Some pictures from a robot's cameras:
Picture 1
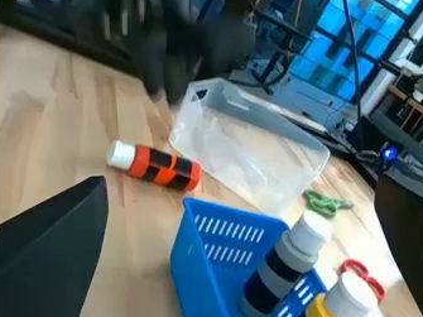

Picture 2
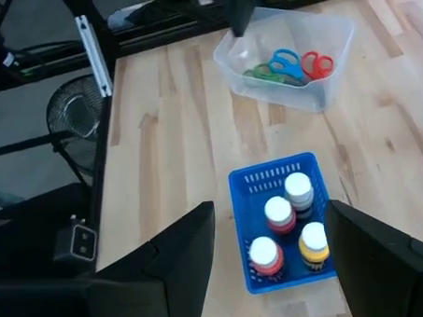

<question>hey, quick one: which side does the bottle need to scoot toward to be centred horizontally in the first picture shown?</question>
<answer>left</answer>
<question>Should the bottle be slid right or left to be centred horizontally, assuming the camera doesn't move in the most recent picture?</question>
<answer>left</answer>
